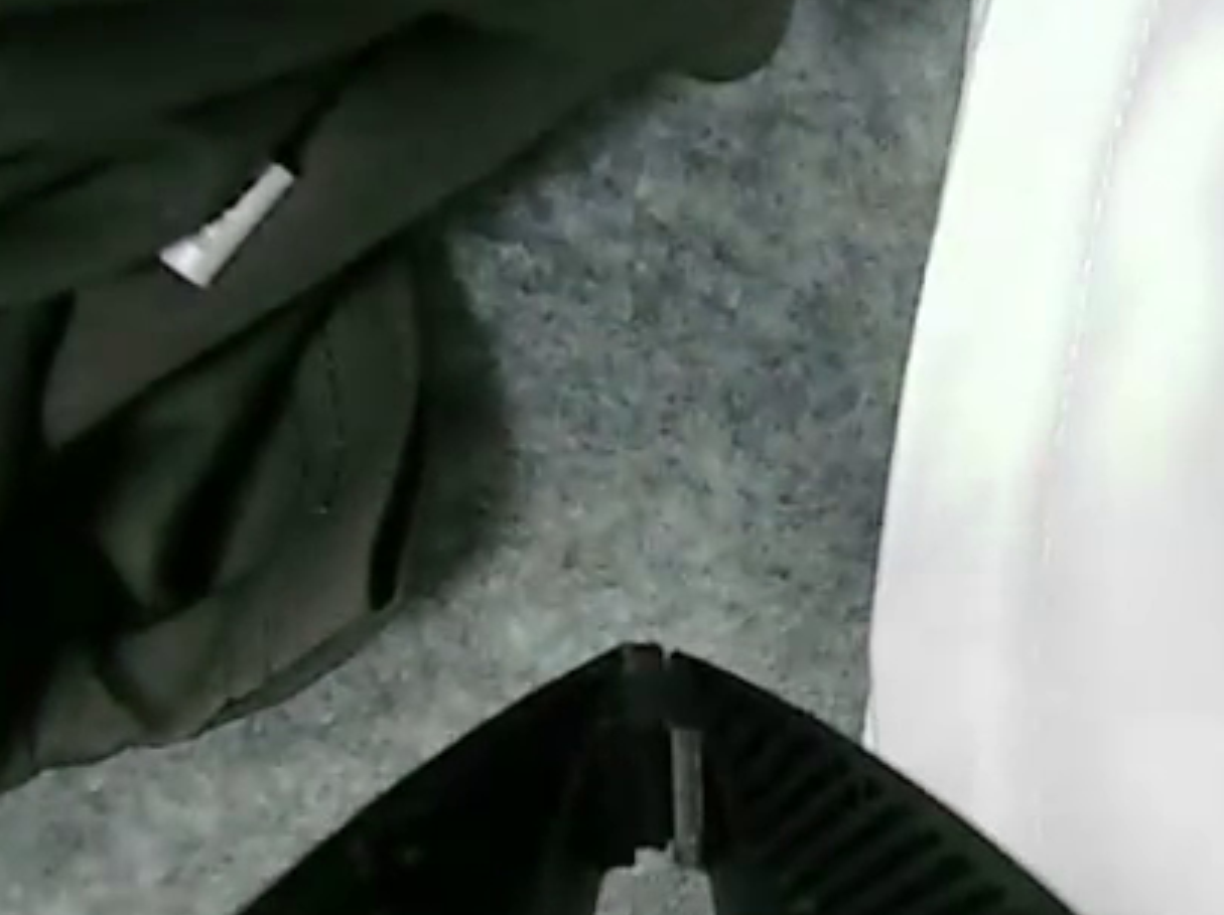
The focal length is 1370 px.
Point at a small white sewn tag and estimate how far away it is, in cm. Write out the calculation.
Position in the image: (197, 255)
Opposite edges: (178, 274), (285, 167)
Size in pixels = √((285 - 178)² + (274 - 167)²) = 151 px
Actual size ≈ 1.4 cm
Distance = focal length × actual size / size in pixels = 1370 × 1.4 / 151 = 12.7 cm
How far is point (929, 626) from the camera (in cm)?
15.9
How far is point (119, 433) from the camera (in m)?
0.141
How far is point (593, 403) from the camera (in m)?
0.156
